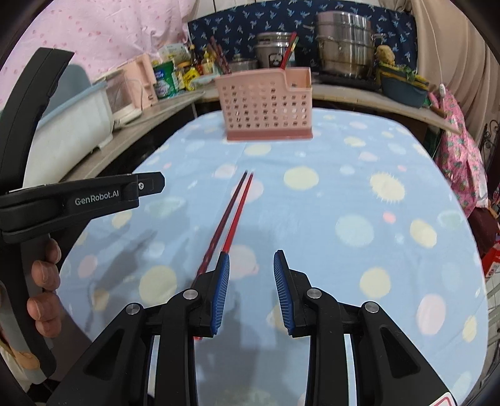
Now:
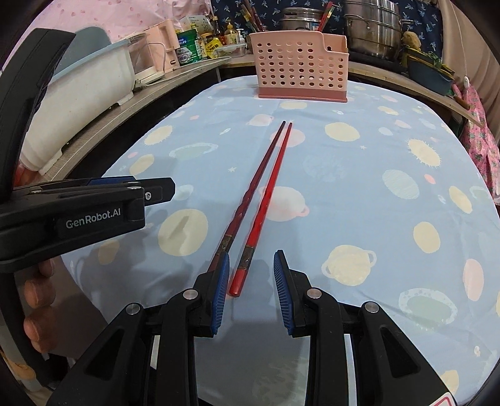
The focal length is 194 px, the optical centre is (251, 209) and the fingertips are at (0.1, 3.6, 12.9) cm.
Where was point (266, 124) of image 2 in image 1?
[229, 175]
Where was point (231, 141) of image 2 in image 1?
[197, 195]
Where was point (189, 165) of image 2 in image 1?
[161, 222]
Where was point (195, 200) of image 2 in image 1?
[166, 258]
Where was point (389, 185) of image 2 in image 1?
[341, 234]
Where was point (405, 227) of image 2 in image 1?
[354, 275]
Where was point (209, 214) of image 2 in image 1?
[177, 272]
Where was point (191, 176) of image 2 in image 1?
[162, 233]
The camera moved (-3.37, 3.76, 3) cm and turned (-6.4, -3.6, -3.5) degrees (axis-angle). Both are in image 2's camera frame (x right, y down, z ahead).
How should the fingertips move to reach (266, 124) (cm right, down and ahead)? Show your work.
Same point in image 1: (229, 175)
Lens distortion: too large to triangulate
Depth by eye ≈ 27.1 cm
Right of the camera ≈ 2.2 cm
Down from the camera ≈ -12.9 cm
Offset = (right, down, depth) - fingertips = (2.2, -12.9, 27.1) - (0.1, 3.6, 12.9) = (2.1, -16.5, 14.2) cm
Between the fingers? no
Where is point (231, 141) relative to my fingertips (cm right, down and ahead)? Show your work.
Same point in image 1: (197, 195)
Lens distortion: too large to triangulate
Depth by eye ≈ 25.4 cm
Right of the camera ≈ -2.8 cm
Down from the camera ≈ -9.5 cm
Offset = (right, down, depth) - fingertips = (-2.8, -9.5, 25.4) - (0.1, 3.6, 12.9) = (-2.9, -13.1, 12.5) cm
Between the fingers? no
